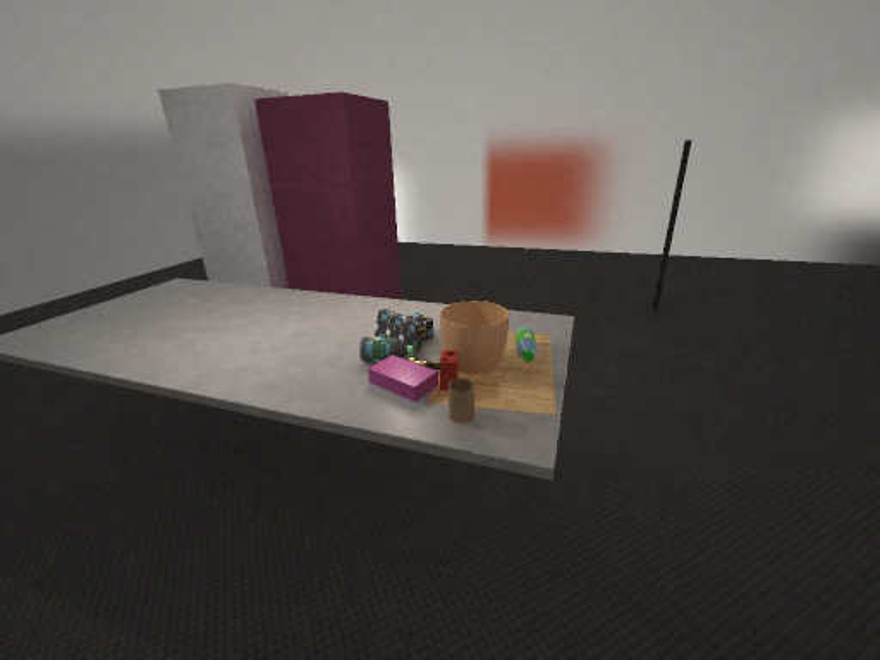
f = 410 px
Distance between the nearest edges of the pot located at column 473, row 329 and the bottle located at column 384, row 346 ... 85 mm
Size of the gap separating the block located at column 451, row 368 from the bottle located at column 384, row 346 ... 114 mm
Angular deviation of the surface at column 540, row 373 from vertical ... 90°
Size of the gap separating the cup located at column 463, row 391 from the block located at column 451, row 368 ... 77 mm
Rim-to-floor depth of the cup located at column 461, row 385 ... 72 mm
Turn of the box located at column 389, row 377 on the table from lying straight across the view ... 37°
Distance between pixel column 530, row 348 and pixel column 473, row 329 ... 203 mm
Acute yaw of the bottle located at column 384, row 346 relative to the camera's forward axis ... 83°
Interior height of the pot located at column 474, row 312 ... 140 mm
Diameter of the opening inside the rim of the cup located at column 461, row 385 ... 53 mm
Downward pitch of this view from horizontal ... 24°
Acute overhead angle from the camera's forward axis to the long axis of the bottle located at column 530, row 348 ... 8°
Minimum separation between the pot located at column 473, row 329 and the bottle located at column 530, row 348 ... 40 mm
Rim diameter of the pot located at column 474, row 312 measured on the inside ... 179 mm
